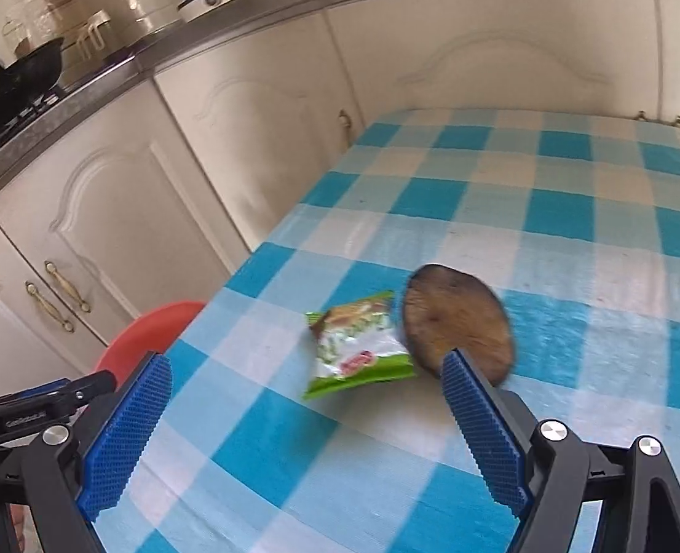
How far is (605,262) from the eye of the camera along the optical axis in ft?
0.68

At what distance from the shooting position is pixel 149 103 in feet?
2.05

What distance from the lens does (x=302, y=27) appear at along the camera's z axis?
0.42 metres

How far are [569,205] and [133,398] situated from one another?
298 mm

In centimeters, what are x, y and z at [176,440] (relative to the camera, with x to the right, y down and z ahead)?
(-10.0, 10.5, 20.7)

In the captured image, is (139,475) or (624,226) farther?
(624,226)

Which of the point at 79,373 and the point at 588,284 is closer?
the point at 588,284

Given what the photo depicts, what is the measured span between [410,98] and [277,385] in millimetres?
391

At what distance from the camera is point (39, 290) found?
1.665 ft

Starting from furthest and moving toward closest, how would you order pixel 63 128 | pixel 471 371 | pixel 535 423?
pixel 63 128
pixel 471 371
pixel 535 423

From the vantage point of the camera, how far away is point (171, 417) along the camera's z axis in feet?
0.72

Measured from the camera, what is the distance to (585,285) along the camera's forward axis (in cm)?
20.1

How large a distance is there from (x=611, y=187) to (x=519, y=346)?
0.18 metres

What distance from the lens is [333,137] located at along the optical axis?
54.9 centimetres

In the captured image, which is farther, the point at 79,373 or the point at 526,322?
the point at 79,373

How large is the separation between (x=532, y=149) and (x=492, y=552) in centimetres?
33.0

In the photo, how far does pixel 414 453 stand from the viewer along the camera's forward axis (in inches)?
6.62

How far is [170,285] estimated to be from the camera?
2.486 ft

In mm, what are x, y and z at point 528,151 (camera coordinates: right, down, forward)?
(183, -117, 318)

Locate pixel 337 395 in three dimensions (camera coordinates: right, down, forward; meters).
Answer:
(-0.001, 0.066, 0.204)

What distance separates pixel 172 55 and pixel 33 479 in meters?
0.68

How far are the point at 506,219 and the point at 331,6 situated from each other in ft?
1.12

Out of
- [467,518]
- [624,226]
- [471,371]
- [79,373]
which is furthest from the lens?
[79,373]
